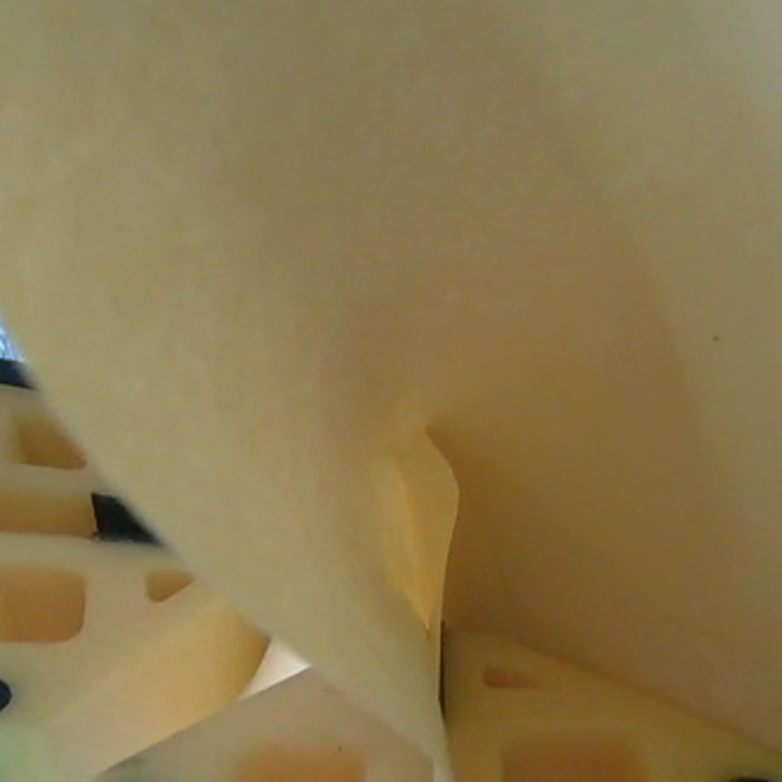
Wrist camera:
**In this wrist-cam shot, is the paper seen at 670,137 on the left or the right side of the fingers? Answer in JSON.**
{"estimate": "right"}

